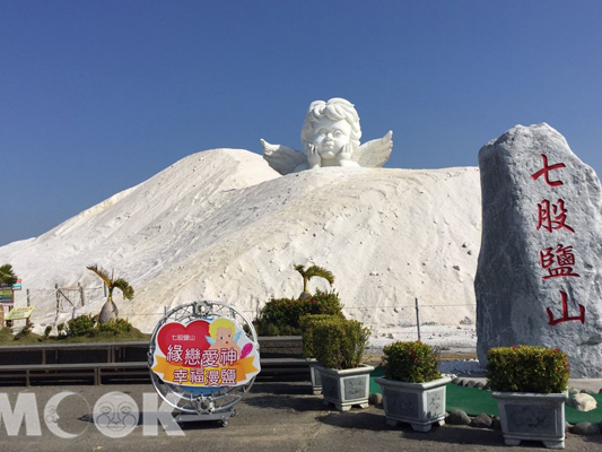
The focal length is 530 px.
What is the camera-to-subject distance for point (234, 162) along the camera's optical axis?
53915 millimetres

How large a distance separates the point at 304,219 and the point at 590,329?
18259 mm

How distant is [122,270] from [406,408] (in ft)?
84.2

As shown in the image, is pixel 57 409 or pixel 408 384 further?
pixel 57 409

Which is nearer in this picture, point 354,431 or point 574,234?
point 354,431

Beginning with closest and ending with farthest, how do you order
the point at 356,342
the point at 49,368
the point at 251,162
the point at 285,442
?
the point at 285,442 < the point at 356,342 < the point at 49,368 < the point at 251,162

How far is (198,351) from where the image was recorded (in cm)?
699

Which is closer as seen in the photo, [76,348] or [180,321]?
[180,321]

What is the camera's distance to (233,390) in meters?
7.15

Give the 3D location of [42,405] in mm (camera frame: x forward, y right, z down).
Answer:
(8586, -4190, 2901)

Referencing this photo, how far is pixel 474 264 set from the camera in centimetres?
2251

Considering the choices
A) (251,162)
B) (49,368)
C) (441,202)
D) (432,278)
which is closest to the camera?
(49,368)

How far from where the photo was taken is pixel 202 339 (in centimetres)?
701

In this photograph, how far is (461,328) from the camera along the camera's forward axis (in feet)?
60.4

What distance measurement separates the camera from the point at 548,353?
20.1 ft

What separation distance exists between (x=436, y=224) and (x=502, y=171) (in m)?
15.9

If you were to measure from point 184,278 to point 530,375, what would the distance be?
18.3 metres

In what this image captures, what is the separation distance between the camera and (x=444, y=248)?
23.5 m

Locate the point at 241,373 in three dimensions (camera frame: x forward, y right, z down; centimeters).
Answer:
(703, -80, 197)

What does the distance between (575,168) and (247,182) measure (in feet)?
136

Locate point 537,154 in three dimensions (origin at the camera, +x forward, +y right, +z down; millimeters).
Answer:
(9470, 4292, -1304)

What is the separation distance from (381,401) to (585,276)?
412 cm

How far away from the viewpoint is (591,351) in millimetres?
8771
